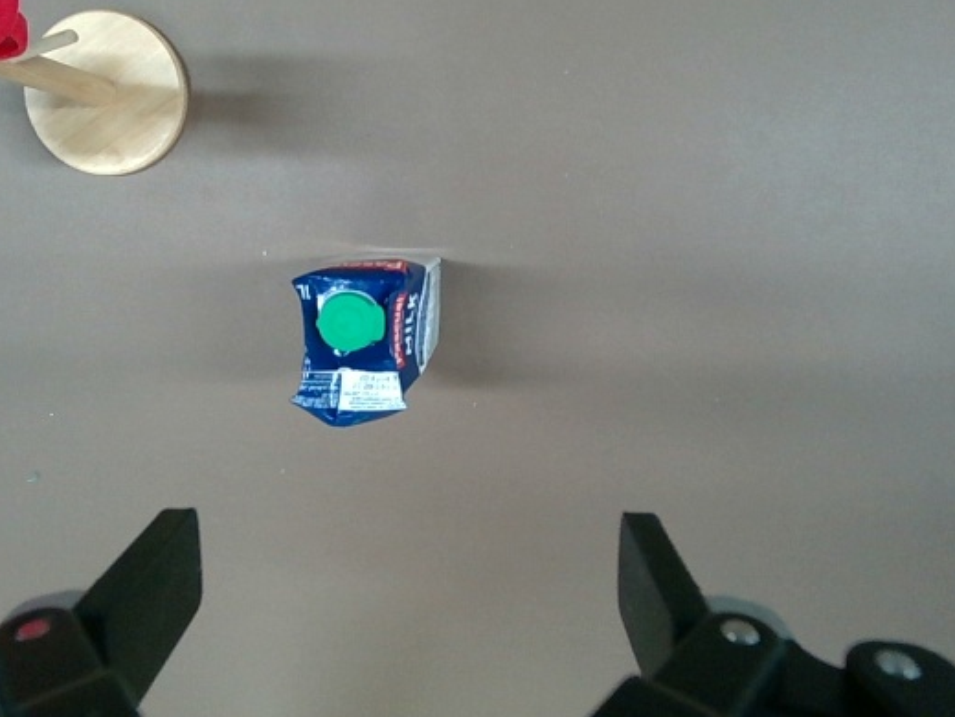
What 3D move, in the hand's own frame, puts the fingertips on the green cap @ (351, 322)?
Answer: Left: 3.8 cm; up: 3.0 cm; forward: 17.2 cm.
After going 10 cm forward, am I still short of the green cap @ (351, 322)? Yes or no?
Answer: Yes.
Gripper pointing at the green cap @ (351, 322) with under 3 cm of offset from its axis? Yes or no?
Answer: No.
